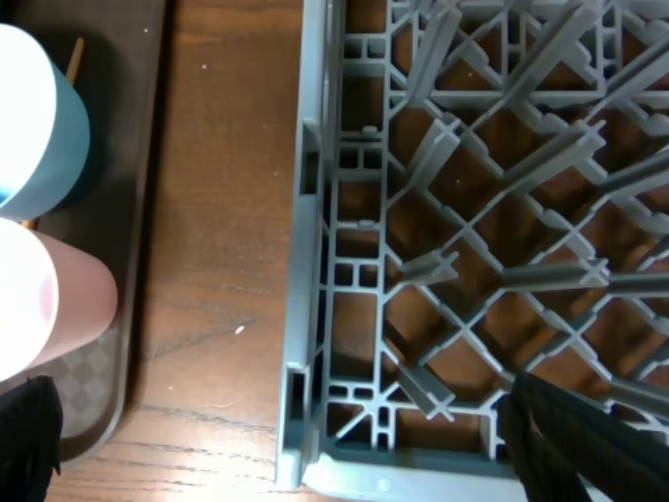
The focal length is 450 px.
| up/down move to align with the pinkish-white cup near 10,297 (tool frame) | 6.0 centimetres down. |
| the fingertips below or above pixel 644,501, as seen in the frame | Above. |
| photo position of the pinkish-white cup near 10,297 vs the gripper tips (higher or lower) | Higher. |
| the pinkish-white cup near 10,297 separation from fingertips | 21.9 centimetres. |
